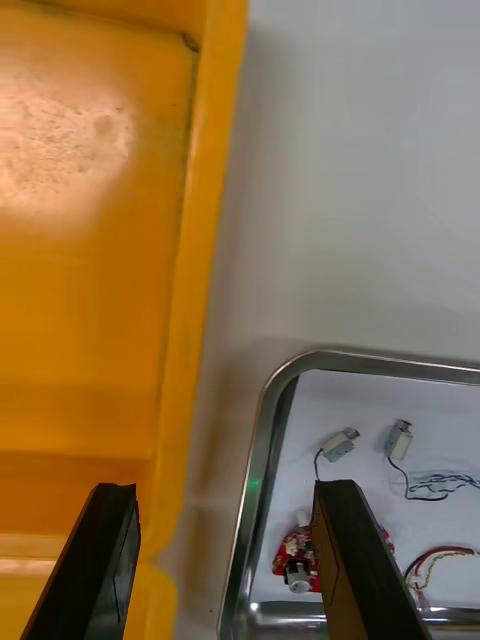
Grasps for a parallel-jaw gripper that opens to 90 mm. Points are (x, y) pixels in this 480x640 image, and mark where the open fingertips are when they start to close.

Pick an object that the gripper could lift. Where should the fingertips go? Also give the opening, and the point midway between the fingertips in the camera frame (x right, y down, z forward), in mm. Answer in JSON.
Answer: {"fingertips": [[329, 423], [348, 457]], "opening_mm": 33, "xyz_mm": [79, 94, 284]}

